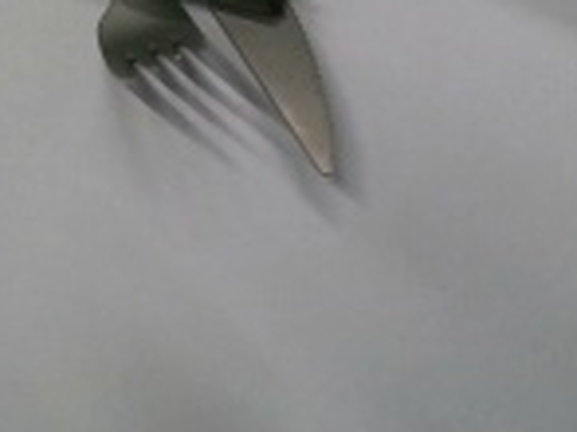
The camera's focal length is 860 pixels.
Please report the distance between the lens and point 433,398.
roughly 14.6 centimeters
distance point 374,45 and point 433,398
roughly 8.6 centimeters
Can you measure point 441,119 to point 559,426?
roughly 6.8 centimeters
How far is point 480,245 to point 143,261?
roughly 6.6 centimeters
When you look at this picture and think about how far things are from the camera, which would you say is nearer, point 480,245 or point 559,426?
point 559,426
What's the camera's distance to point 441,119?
roughly 18.1 centimeters
